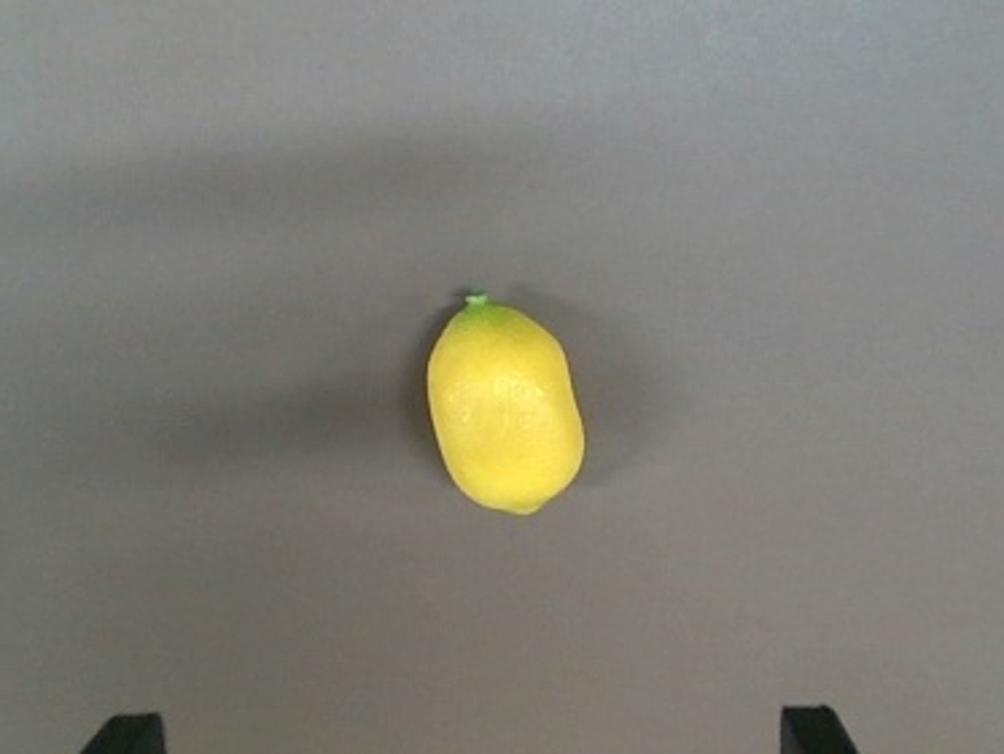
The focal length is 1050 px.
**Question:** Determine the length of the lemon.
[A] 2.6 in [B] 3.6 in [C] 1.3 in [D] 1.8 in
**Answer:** [B] 3.6 in

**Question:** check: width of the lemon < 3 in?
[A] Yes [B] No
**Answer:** [A] Yes

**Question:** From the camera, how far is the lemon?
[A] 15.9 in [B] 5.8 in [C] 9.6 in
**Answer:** [A] 15.9 in

